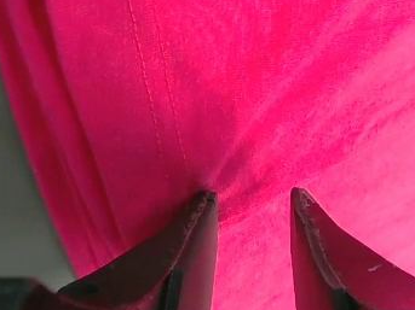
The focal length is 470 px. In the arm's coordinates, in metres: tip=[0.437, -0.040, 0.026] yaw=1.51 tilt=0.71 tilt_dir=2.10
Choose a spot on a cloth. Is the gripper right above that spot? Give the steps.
Cloth: at (339, 31)
Spot straight below the gripper: (238, 190)
Error right in the image ≈ 0.038 m
Error up in the image ≈ 0.047 m
Image right, in the arm's axes = (cos(yaw), sin(yaw)) = (cos(1.51), sin(1.51)) = (0.061, 0.998)
Image up, in the arm's axes = (-sin(yaw), cos(yaw)) = (-0.998, 0.061)
Move = error right * image right + error up * image up = 0.038 * (0.061, 0.998) + 0.047 * (-0.998, 0.061) = (-0.045, 0.041) m
Target = tip + move = (0.437, -0.040) + (-0.045, 0.041) = (0.392, 0.001) m
Length of the move = sqrt((-0.045)^2 + 0.041^2) = 0.061 m
Lined up (within 0.02 m)? 0.061 >= 0.02, so no
